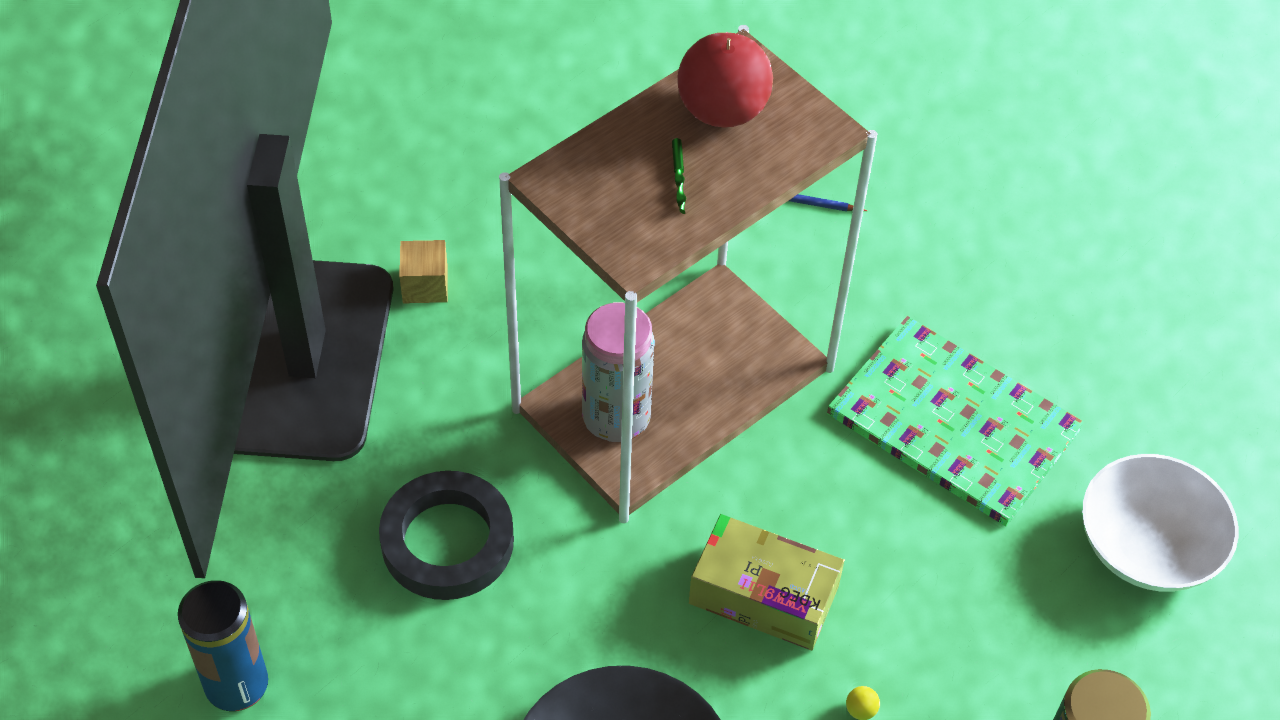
the monitor at (226, 260) depth from viewpoint = 5 feet
the block at (423, 271) z-depth = 6 feet
the monitor at (226, 260) to the block at (423, 271) straight line = 1 foot
the box at (765, 581) depth (from camera) = 5 feet
Distance (the point at (656, 273), the box at (765, 581)) = 1 foot
